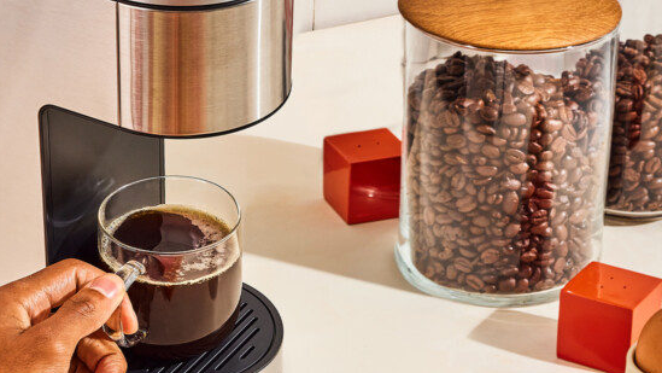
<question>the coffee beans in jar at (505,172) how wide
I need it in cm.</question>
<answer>About 12 centimeters.</answer>
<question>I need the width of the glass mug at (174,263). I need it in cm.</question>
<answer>About 8 centimeters.</answer>
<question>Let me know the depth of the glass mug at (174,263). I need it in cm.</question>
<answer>About 107 centimeters.</answer>
